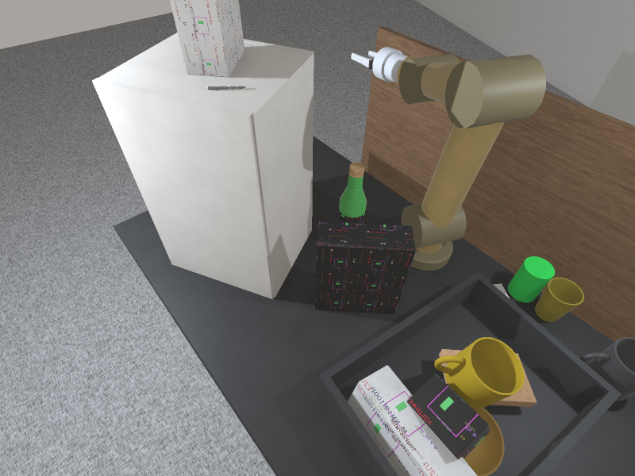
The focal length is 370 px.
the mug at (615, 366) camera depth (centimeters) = 64.1
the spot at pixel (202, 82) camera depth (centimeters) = 55.6
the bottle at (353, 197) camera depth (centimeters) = 79.7
